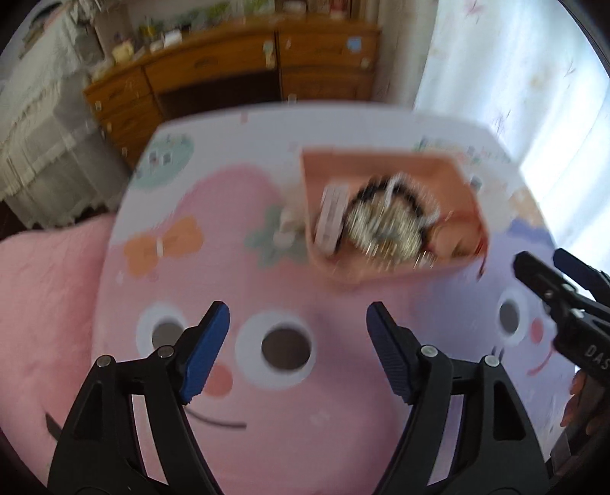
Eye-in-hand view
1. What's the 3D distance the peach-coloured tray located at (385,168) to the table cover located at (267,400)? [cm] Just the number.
26.3
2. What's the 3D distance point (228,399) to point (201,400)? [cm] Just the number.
2.7
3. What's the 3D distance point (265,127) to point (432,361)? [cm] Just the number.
34.4
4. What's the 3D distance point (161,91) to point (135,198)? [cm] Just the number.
70.2
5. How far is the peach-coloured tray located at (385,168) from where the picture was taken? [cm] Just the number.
24.5
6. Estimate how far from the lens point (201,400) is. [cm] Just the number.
16.0
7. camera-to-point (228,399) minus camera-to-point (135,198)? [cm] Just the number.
-10.5
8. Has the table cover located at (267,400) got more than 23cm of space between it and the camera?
No
